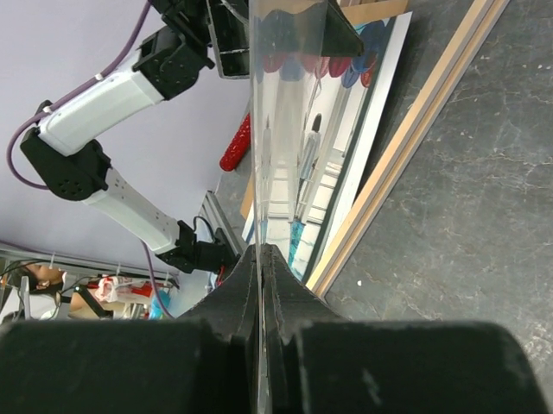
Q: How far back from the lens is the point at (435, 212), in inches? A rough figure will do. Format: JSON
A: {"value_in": 14}
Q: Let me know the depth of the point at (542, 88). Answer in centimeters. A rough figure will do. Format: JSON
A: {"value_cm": 30}
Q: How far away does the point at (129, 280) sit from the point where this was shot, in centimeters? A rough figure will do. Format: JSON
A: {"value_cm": 129}
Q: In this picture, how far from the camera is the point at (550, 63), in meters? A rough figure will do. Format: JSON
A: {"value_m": 0.30}
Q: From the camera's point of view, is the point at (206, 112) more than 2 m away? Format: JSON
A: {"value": false}
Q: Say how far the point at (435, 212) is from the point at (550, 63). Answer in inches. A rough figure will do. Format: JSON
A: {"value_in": 6}
